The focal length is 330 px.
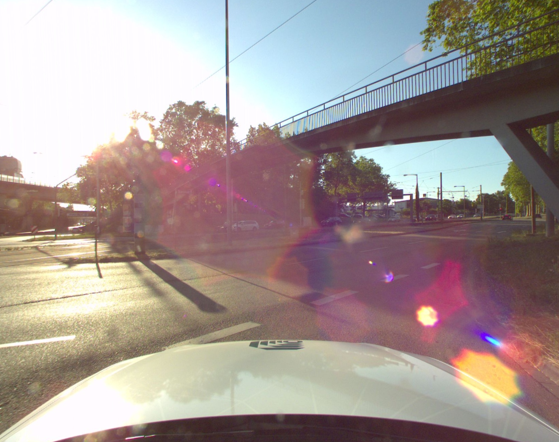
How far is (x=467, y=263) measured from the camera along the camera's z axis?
771 centimetres

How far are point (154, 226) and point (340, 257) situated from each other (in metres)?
43.9

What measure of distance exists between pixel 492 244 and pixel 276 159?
14.9 metres

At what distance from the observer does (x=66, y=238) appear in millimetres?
32808

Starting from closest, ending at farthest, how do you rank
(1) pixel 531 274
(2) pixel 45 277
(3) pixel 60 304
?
(3) pixel 60 304, (1) pixel 531 274, (2) pixel 45 277

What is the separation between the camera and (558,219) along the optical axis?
10081 millimetres

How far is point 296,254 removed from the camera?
13.8m

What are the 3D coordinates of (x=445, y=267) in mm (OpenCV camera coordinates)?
(5248, 1445, 10479)

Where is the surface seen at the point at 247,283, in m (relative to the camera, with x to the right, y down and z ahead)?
(-0.79, 1.48, 7.79)

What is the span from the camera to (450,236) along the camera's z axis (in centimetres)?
2525

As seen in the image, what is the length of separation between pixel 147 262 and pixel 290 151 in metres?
13.7

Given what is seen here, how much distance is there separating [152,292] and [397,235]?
23.2 metres

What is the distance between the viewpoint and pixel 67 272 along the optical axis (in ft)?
30.5

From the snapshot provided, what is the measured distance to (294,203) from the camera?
70476 millimetres

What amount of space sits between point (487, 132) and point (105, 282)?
13898 mm

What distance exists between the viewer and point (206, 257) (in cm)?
1298

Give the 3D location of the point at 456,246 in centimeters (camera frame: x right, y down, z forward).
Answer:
(947, 131, 1777)

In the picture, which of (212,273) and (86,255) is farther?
(86,255)

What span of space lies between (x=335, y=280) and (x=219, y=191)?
71.3m

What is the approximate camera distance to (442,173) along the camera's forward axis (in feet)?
170

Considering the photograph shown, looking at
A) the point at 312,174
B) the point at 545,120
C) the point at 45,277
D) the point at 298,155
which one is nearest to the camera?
the point at 45,277

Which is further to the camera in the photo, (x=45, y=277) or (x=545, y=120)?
(x=545, y=120)
